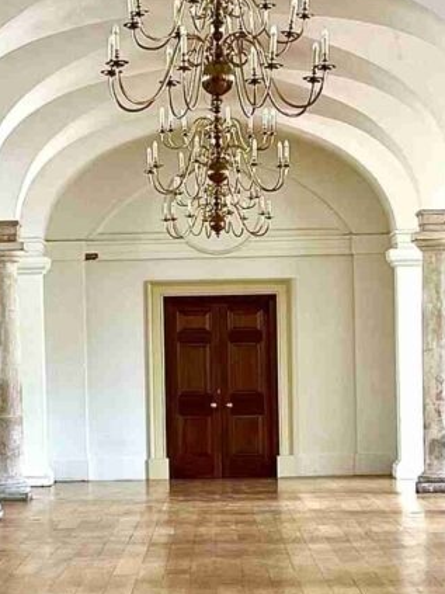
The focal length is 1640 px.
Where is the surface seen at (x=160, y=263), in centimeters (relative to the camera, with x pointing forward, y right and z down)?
(2347, -88, -48)

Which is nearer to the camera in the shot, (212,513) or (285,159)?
(285,159)

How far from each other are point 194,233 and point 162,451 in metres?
3.19

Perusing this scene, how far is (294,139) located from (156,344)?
3.51m

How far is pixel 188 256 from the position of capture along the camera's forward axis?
2348 centimetres

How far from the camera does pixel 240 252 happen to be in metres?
23.4

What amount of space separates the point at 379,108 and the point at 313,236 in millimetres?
4504

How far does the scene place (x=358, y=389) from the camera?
76.1ft

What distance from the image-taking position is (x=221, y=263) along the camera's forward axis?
23.5 meters

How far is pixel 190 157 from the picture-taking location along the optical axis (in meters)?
14.1

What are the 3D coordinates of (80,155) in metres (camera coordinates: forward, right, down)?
(21.76, -1.87, -1.86)

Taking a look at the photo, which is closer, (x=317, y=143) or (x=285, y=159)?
(x=285, y=159)

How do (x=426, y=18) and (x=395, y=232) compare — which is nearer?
(x=426, y=18)

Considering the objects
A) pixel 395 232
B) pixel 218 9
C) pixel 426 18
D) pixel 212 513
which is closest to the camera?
pixel 218 9

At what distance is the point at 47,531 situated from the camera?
15549 millimetres

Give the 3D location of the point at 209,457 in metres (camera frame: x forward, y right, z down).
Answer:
(23.70, -0.18, 2.32)

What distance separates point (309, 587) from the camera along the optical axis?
1116cm

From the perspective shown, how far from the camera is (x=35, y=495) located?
20.5 m

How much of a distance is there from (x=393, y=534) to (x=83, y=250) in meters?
9.94

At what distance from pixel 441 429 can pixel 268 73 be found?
26.7ft

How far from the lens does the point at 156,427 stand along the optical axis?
23.6 metres

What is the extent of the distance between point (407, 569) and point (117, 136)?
10.9 metres

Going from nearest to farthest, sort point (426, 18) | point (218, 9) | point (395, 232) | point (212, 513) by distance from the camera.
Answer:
1. point (218, 9)
2. point (426, 18)
3. point (212, 513)
4. point (395, 232)
